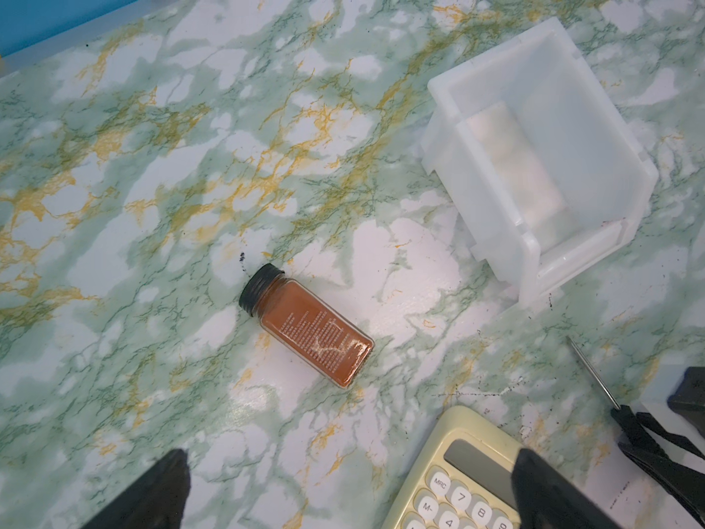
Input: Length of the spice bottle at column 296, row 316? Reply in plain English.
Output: Maybe 4.1 inches.
